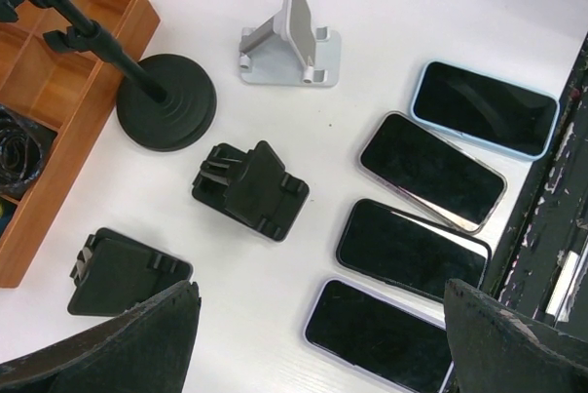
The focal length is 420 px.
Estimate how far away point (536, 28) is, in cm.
47.0
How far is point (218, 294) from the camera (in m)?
0.444
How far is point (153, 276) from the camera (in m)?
0.425
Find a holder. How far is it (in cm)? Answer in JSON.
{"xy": [125, 272], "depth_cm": 38.8}
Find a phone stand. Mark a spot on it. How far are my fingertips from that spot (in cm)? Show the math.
Where the fingertips would meet: at (319, 288), depth ~ 14.9 cm
Phone stand: at (244, 185), depth ~ 36.5 cm
Forward = object depth - fingertip depth = 36.5 - 14.9 = 21.6 cm
Right of the fingertips ~ -6.7 cm
Down from the fingertips ~ -6.1 cm
Total distance = sqrt(forward**2 + right**2 + down**2) = sqrt(21.6**2 + (-6.7)**2 + (-6.1)**2) = 23.4 cm
